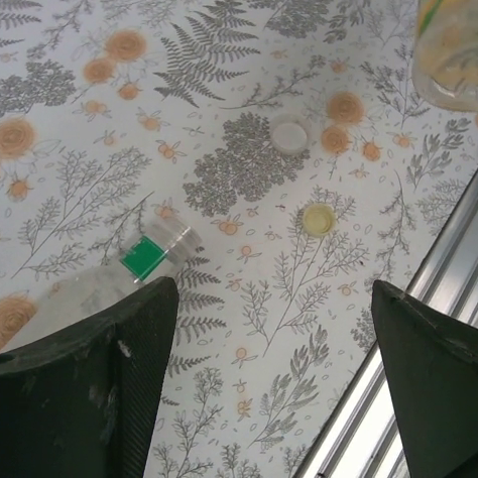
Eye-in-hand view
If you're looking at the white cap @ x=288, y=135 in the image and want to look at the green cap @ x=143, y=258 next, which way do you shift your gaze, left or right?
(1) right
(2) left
2
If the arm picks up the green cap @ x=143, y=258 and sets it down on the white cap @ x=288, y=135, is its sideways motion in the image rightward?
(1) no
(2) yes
2
